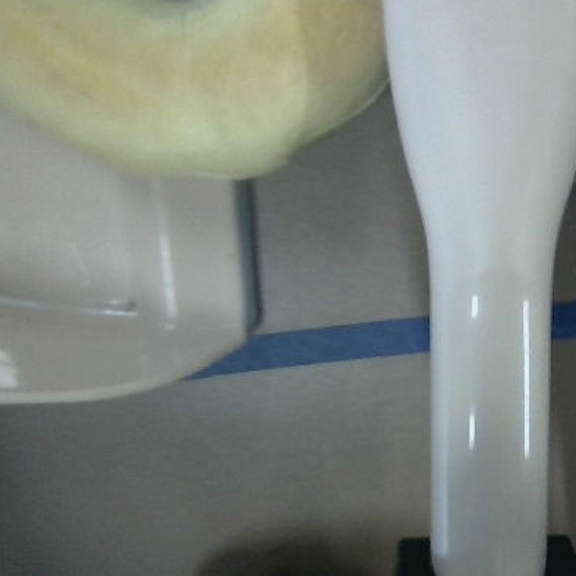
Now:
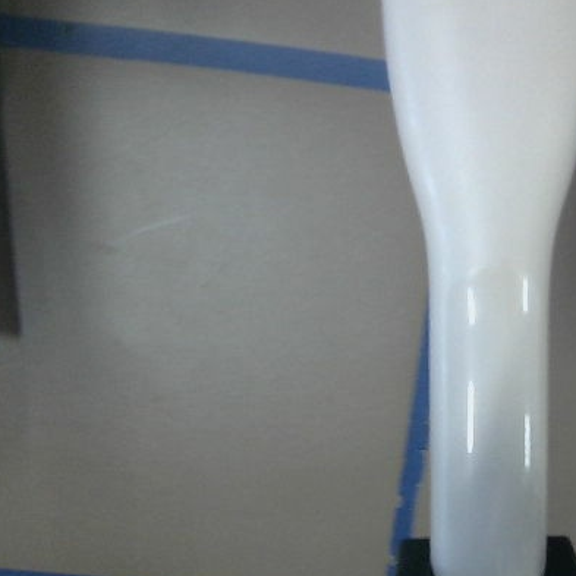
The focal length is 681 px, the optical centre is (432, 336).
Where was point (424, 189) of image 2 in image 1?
moved
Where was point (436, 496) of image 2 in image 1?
moved
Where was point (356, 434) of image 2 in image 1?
out of view
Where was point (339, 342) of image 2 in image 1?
out of view
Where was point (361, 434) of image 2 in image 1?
out of view
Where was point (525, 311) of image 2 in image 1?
moved
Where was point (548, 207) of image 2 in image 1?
moved
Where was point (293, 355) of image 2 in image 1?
out of view
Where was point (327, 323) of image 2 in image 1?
out of view
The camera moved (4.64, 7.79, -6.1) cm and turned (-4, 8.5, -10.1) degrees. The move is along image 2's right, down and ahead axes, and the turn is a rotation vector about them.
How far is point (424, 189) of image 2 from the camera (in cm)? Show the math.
In image 1: it moved, so can't triangulate
Depth by eye ≈ 13.0 cm
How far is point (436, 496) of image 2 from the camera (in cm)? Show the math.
In image 1: it moved, so can't triangulate
Depth by eye ≈ 13.6 cm
